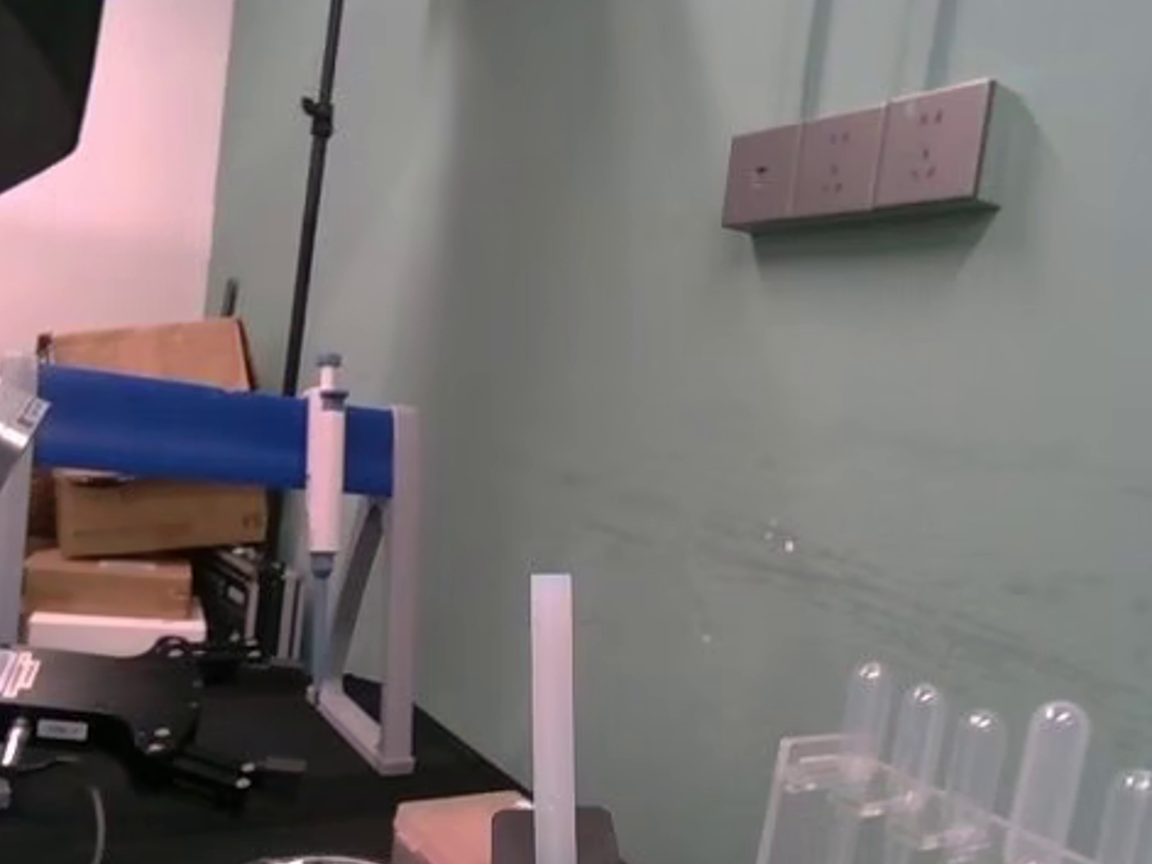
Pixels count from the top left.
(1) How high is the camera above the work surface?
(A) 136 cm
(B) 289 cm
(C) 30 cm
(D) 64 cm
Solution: (C) 30 cm
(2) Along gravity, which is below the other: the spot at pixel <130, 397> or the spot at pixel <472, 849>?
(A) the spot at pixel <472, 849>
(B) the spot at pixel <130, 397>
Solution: (A) the spot at pixel <472, 849>
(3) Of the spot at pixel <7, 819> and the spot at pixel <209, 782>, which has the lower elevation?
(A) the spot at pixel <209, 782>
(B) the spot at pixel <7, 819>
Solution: (B) the spot at pixel <7, 819>
